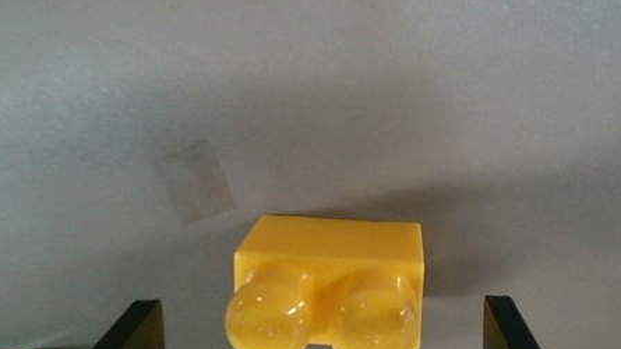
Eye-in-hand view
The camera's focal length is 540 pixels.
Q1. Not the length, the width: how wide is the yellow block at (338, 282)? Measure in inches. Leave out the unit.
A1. 2.3

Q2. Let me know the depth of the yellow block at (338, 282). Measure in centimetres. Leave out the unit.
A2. 17.4

